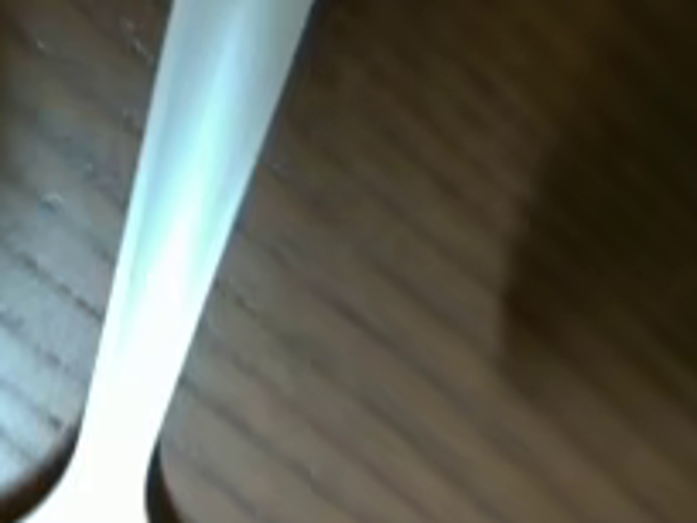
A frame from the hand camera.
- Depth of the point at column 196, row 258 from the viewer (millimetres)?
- around 106 mm
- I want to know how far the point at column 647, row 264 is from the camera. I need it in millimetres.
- around 117 mm
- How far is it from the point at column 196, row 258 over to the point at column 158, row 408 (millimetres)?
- around 17 mm
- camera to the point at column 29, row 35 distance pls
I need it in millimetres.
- around 95 mm
